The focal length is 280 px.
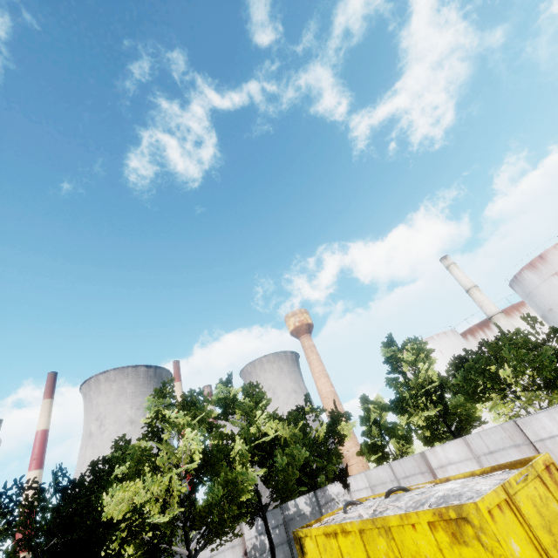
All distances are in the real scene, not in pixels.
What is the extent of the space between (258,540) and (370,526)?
10743mm

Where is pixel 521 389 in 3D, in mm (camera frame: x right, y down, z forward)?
(12762, 5797, 14664)

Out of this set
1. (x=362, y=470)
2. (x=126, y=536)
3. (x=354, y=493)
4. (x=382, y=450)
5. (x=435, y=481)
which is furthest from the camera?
(x=362, y=470)

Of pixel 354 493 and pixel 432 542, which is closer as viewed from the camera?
pixel 432 542

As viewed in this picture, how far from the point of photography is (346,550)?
38.4 ft

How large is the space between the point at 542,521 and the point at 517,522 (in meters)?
1.04

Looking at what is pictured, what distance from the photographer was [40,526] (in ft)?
29.8

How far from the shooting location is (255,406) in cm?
1694

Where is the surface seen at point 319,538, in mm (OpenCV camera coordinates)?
(1921, 12289, 13219)

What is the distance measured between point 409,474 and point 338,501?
22.2ft

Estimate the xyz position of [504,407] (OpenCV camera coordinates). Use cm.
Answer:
(1274, 727, 1577)

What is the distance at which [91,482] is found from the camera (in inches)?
429

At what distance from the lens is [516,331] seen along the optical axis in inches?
653

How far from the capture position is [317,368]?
234 ft

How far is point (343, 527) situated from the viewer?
38.9ft

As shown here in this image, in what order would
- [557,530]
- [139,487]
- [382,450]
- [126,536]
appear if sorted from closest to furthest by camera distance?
[557,530] → [126,536] → [139,487] → [382,450]

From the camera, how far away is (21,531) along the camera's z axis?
8617 millimetres

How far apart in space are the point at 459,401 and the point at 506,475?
942cm

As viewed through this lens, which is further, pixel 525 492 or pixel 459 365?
pixel 459 365

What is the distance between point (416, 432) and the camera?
18.3 metres

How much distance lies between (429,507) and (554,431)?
267 inches

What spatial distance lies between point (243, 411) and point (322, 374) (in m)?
56.7

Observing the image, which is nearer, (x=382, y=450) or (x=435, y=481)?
(x=435, y=481)
